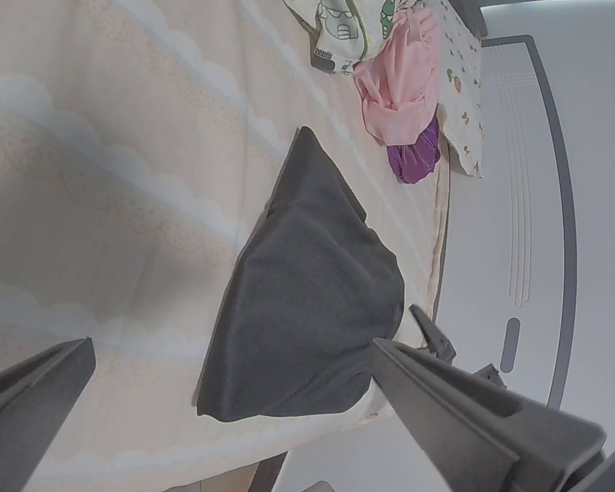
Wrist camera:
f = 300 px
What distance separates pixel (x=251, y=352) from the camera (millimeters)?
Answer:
198mm.
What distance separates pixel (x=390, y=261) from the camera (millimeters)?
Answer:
405mm.
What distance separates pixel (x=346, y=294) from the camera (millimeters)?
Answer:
299mm.
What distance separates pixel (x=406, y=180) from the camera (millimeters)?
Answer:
527mm.
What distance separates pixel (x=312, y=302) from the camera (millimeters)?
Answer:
250mm.
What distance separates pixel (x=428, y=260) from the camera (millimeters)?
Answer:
890mm.
